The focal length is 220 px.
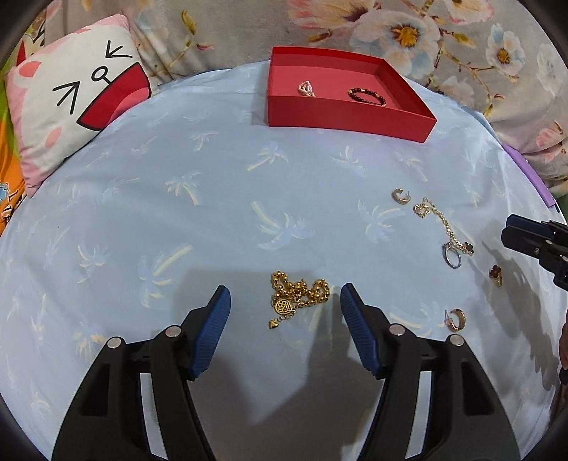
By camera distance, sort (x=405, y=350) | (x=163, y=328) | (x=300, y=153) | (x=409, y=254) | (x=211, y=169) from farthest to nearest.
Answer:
(x=300, y=153)
(x=211, y=169)
(x=409, y=254)
(x=163, y=328)
(x=405, y=350)

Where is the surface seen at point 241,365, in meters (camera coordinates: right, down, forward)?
(-0.023, 0.074, 0.101)

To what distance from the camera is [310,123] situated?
0.258m

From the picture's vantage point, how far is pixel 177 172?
20.0 centimetres

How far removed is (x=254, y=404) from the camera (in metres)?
0.087

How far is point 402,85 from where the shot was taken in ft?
0.950

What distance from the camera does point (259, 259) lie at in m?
0.143

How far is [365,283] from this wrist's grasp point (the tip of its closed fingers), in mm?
54

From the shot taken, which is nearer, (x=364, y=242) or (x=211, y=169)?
(x=364, y=242)

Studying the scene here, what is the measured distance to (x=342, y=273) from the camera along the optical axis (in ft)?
0.454

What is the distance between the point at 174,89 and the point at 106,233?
311mm

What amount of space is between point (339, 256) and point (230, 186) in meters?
0.109

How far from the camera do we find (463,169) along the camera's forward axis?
0.235 m

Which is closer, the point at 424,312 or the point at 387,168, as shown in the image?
the point at 424,312

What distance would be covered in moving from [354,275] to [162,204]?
0.167 metres

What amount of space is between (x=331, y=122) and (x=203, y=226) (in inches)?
8.14

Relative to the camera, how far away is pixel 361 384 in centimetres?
9.4

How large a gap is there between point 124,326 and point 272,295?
104 mm

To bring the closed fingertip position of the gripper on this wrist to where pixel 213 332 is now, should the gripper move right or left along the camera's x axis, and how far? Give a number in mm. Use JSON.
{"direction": "left", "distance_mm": 31}

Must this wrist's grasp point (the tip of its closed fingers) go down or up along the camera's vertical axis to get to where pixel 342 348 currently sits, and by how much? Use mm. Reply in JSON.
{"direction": "down", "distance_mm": 33}

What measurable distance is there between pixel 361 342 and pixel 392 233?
107 millimetres

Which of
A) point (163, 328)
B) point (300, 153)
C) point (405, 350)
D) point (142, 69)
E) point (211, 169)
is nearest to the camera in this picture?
point (405, 350)

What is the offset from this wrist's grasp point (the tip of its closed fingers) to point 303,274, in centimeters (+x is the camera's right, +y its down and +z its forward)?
(1.2, -0.6, 0.7)

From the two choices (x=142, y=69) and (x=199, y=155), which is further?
(x=142, y=69)

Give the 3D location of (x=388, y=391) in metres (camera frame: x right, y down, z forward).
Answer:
(0.030, 0.046, 0.044)

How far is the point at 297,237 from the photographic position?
6.12 inches

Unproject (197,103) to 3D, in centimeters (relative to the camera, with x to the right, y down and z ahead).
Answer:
(-14.6, -21.4, 30.2)
